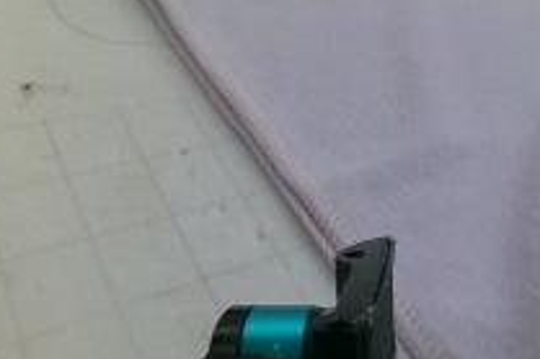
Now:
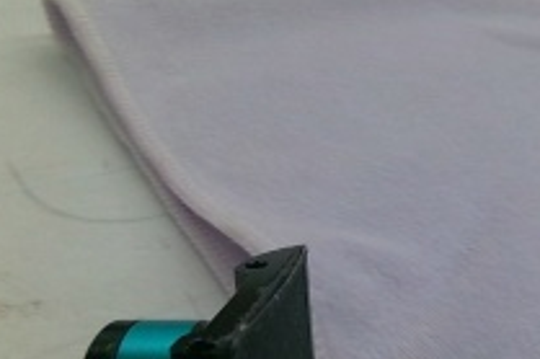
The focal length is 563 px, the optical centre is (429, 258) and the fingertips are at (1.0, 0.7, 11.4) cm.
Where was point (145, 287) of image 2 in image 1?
[149, 86]
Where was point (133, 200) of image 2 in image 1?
[142, 30]
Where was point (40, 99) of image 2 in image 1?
out of view
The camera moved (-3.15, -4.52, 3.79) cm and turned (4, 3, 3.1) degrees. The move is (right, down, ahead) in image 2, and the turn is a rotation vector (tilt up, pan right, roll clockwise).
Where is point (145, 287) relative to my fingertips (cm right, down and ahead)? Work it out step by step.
Same point in image 1: (149, 86)
Lens distortion: small
Without the rotation = (149, 86) rotated by (-4, -3, -3.1) degrees = (109, 140)
Disparity in y = 140 − 287 = -147 px
Pixels from centre = 140 − 258 = -118 px
Depth = (focal length × move down − pixels from centre × move ahead) ÷ disparity = (563 × (-4.52) − (-118) × 3.79) ÷ (-147) = (-2544.76 − (-447.22)) ÷ (-147) = -2097.54 ÷ (-147) = 14.3 cm
Right of the camera = (x − centre x) × depth ÷ focal length = (145 − 429) × 14.3 ÷ 563 = -7.2 cm
Down from the camera = (y − centre y) × depth ÷ focal length = (287 − 258) × 14.3 ÷ 563 = 0.7 cm
Offset = (right, down, depth) − fingertips = (-7.2, 0.7, 14.3) − (1.0, 0.7, 11.4) = (-8.2, 0.0, 2.9) cm
Between the fingers? no
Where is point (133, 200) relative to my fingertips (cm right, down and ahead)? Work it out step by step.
Same point in image 1: (142, 30)
Lens distortion: small
Without the rotation = (142, 30) rotated by (-4, -3, -3.1) degrees = (100, 85)
Disparity in y = 85 − 200 = -115 px
Pixels from centre = 85 − 258 = -173 px
Depth = (focal length × move down − pixels from centre × move ahead) ÷ disparity = (563 × (-4.52) − (-173) × 3.79) ÷ (-115) = (-2544.76 − (-655.67)) ÷ (-115) = -1889.09 ÷ (-115) = 16.4 cm
Right of the camera = (x − centre x) × depth ÷ focal length = (133 − 429) × 16.4 ÷ 563 = -8.6 cm
Down from the camera = (y − centre y) × depth ÷ focal length = (200 − 258) × 16.4 ÷ 563 = -1.7 cm
Offset = (right, down, depth) − fingertips = (-8.6, -1.7, 16.4) − (1.0, 0.7, 11.4) = (-9.6, -2.4, 5.0) cm
Between the fingers? no
